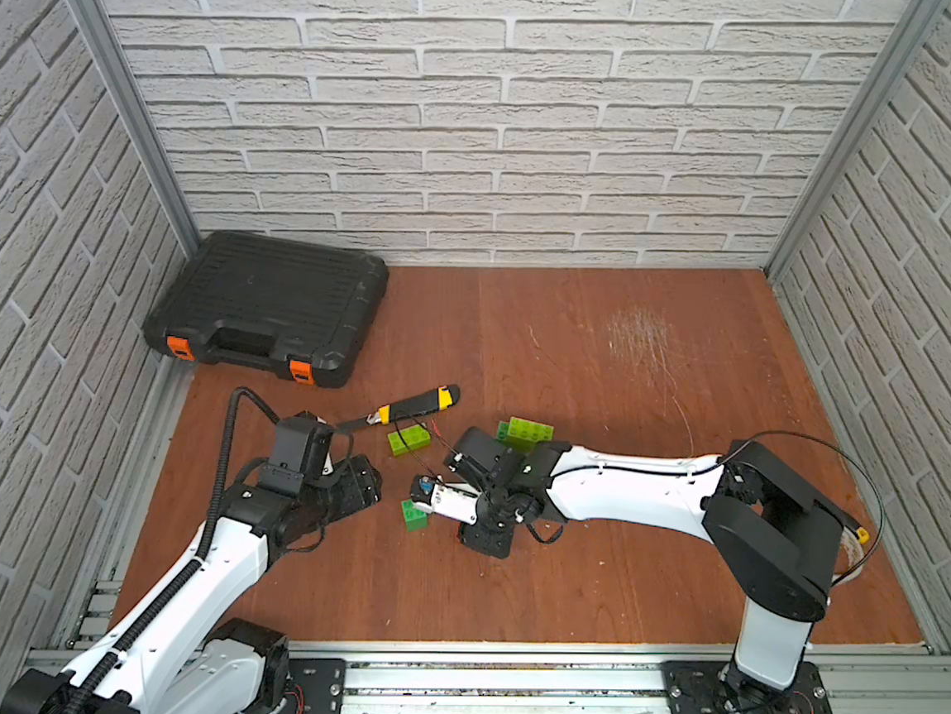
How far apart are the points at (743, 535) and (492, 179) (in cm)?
80.8
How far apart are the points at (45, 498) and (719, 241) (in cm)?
123.8
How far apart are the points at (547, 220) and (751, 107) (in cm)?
39.7
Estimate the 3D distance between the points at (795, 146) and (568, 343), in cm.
53.1
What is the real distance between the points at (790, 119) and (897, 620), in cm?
78.3
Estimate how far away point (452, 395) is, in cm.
102.1
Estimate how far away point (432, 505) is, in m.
0.79
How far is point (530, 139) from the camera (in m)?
1.05
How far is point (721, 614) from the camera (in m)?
0.82
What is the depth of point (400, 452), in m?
0.96
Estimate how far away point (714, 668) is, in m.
0.77
